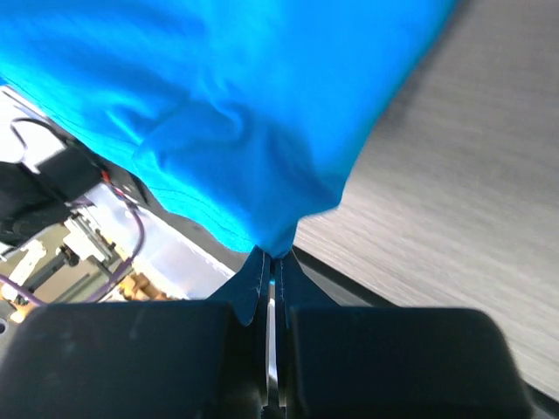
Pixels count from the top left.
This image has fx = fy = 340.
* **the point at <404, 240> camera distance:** 0.17 metres.
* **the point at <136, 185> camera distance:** 0.41 metres.
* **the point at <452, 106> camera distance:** 0.11 metres.
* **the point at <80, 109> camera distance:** 0.19 metres.
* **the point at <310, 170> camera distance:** 0.14 metres.
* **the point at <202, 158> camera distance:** 0.15 metres.
